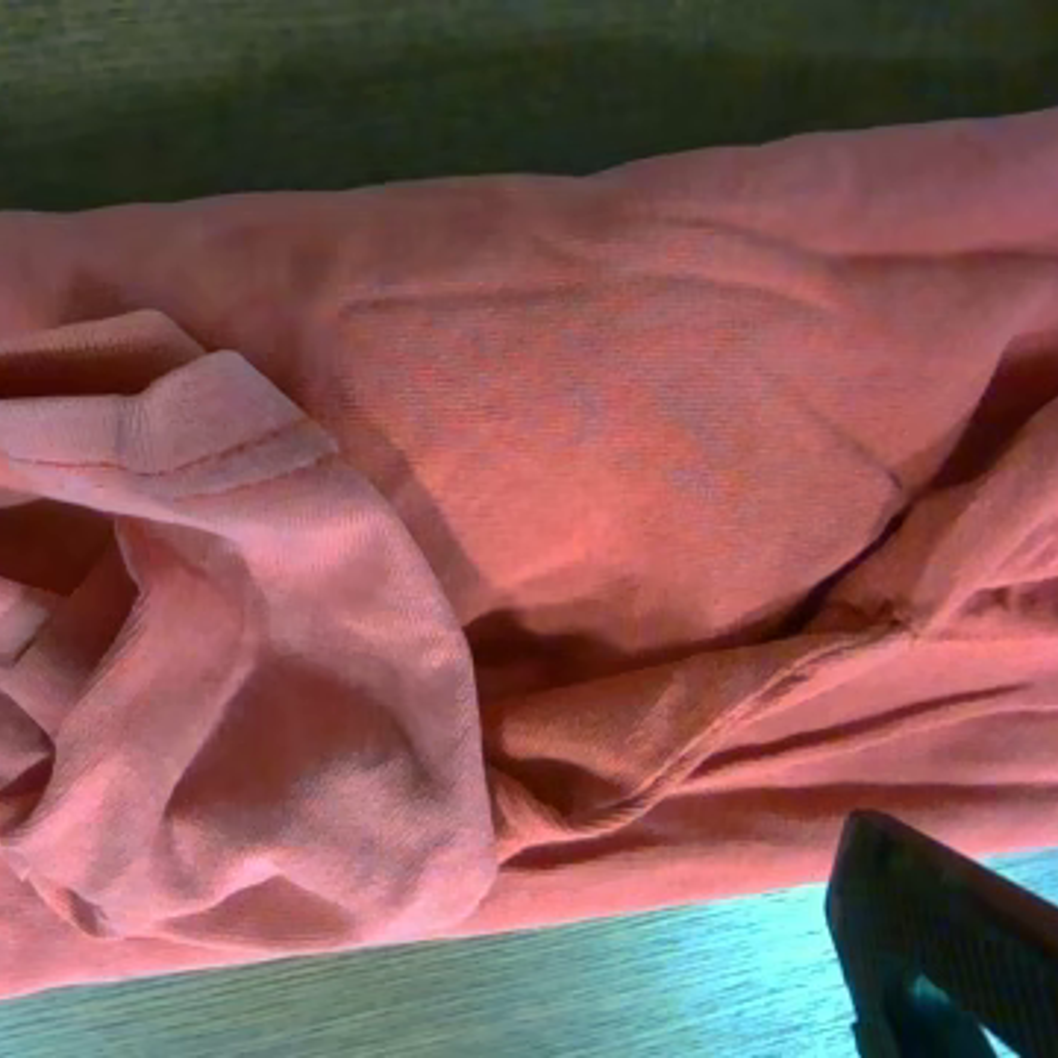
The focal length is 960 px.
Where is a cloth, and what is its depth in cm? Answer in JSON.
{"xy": [380, 559], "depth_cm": 13.7}
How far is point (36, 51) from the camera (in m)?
0.155
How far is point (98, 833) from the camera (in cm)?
14.1
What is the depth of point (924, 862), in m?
0.081
